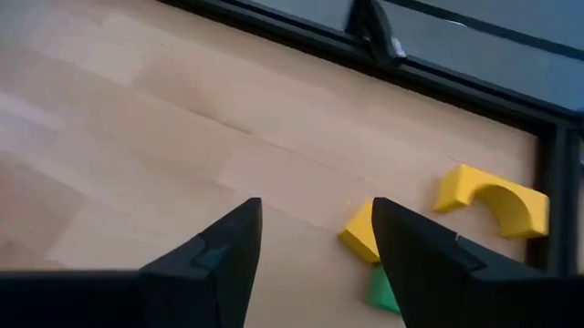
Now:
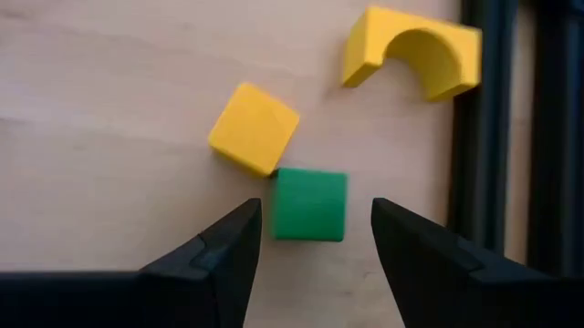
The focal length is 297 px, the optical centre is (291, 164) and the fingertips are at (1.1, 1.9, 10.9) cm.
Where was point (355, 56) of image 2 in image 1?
[447, 194]
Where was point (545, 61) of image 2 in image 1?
out of view
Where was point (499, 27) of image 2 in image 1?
[565, 198]
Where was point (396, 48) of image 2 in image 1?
[482, 196]
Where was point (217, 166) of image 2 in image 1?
[339, 249]
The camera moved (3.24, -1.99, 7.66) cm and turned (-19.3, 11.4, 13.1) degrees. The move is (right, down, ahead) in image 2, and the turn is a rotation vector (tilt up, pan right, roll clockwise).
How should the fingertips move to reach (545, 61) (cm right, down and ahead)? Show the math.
Same point in image 1: out of view, so can't triangulate
Depth by eye ≈ 18.2 cm
Right of the camera ≈ 15.7 cm
Down from the camera ≈ -6.4 cm
From the fingertips = (right, down, depth) − fingertips = (15.7, -6.4, 18.2) − (1.1, 1.9, 10.9) = (14.6, -8.3, 7.3) cm
Between the fingers? no
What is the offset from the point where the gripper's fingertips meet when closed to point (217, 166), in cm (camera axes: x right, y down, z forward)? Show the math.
Same point in image 1: (339, 249)
Lens distortion: small
Without the rotation = (339, 249) rotated by (19.3, -11.4, -13.1) degrees = (285, 141)
Parallax in x = 285 − 217 = 68 px
Pixels from centre = 285 − 291 = -6 px
Depth = (focal length × move right − pixels from centre × move ahead) / parallax = (297 × 3.24 − (-6) × 7.66) / 68 = (962.28 − (-45.96)) / 68 = 1008.24 / 68 = 14.8 cm
Right of the camera = (x − centre x) × depth / focal length = (217 − 291) × 14.8 / 297 = -3.7 cm
Down from the camera = (y − centre y) × depth / focal length = (166 − 164) × 14.8 / 297 = 0.1 cm
From the fingertips = (right, down, depth) − fingertips = (-3.7, 0.1, 14.8) − (1.1, 1.9, 10.9) = (-4.8, -1.8, 3.9) cm
Between the fingers? no
